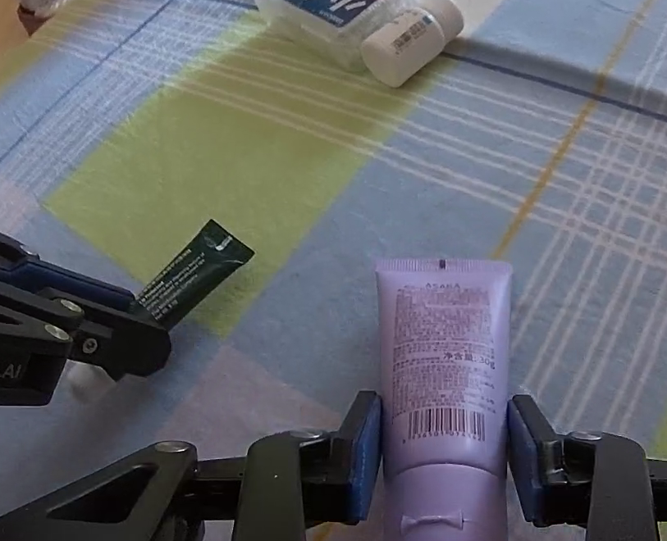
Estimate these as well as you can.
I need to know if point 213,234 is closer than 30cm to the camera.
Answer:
yes
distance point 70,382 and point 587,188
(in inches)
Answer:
It's about 8.5in.
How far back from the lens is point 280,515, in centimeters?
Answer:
The camera is 7.5cm from point 280,515.
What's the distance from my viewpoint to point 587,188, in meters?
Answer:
Somewhere near 0.218m.
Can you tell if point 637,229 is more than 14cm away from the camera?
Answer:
yes
